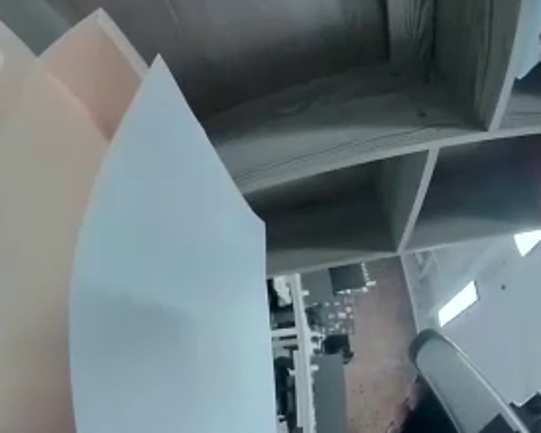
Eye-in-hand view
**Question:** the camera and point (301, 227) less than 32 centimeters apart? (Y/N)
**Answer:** N.

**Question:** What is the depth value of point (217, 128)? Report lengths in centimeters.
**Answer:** Approximately 39.2 centimeters.

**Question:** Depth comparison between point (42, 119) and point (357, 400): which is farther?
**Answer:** Point (357, 400).

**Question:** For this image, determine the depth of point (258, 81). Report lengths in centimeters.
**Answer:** Approximately 38.8 centimeters.

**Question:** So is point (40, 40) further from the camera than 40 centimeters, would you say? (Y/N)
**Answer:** N.

